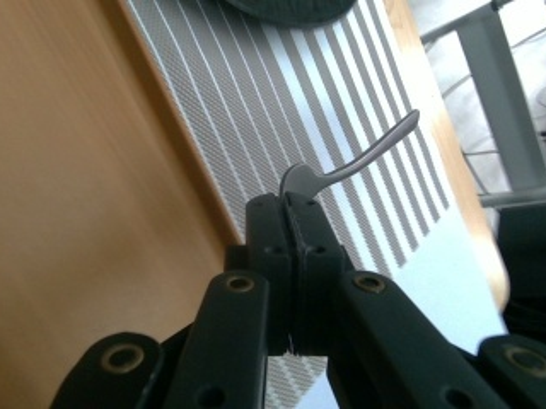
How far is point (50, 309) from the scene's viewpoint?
12.0 cm

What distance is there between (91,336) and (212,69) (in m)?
0.130

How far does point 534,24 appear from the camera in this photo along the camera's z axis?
2680 millimetres

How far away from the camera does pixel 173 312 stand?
14.9 cm

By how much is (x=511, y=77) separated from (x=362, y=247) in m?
1.672

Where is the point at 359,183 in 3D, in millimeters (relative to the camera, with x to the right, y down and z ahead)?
(56, -14, 250)

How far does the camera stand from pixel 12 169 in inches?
4.62

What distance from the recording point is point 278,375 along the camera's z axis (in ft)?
0.608

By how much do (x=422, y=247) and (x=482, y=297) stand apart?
0.138 metres

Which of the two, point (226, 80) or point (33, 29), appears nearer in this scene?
point (33, 29)

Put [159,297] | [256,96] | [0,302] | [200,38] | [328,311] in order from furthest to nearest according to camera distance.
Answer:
[256,96] → [200,38] → [159,297] → [0,302] → [328,311]

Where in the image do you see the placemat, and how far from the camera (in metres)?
(330, 111), 0.238 metres

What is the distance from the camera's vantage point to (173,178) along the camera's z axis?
0.510 feet

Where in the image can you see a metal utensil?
[350, 166]

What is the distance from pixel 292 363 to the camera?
0.632ft

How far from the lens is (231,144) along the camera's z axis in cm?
18.2

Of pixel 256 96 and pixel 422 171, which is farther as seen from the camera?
pixel 422 171

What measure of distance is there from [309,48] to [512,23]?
321.9 centimetres

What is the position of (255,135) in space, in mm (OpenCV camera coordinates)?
(-10, -36, 193)
